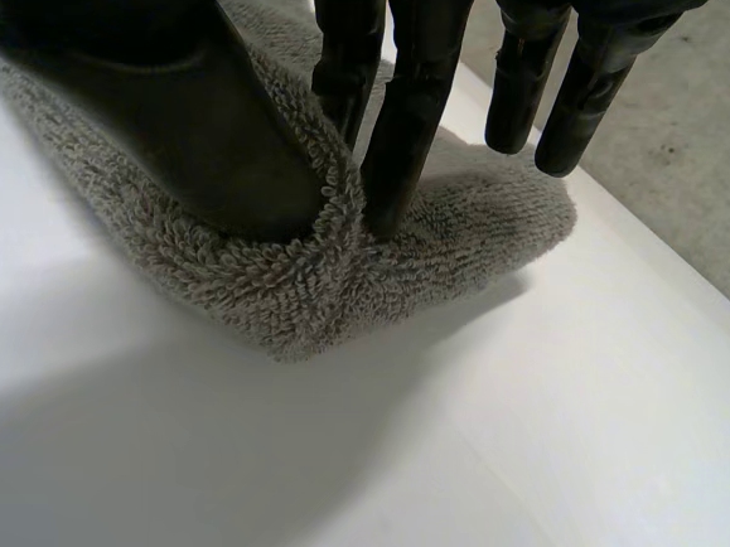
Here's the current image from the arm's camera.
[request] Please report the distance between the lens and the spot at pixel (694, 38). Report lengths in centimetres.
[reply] Maybe 53.9 centimetres.
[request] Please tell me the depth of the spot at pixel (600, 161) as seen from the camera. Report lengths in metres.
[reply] The spot at pixel (600, 161) sits about 0.615 metres away.
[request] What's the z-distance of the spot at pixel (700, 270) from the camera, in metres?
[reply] It's 0.569 metres away.
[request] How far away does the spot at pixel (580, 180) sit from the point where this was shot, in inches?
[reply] Estimated at 22.6 inches.
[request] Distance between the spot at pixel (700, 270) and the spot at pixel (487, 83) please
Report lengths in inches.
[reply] I'd say 13.9 inches.
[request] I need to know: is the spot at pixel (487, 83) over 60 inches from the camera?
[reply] No
